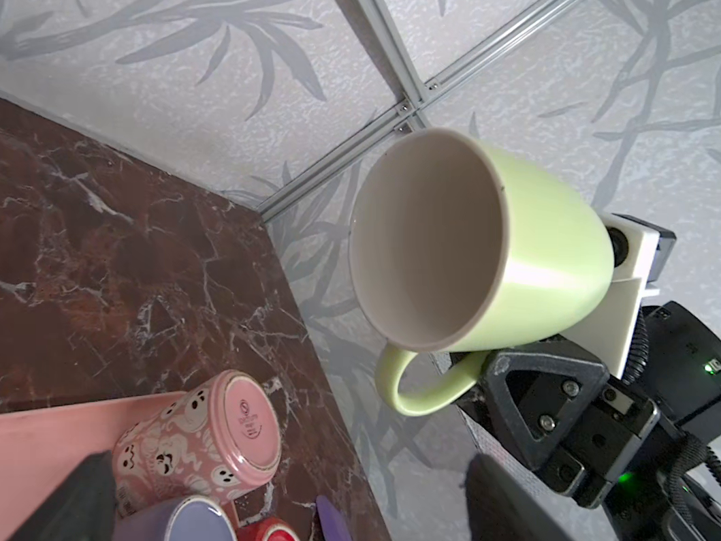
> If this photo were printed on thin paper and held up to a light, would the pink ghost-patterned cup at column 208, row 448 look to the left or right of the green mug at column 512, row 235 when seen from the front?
Left.
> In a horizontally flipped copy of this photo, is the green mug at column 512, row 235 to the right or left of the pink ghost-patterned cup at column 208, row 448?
Left.
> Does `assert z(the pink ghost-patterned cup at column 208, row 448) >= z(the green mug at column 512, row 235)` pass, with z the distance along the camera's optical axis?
Yes.
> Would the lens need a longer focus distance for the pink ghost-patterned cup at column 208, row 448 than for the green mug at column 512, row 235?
Yes.
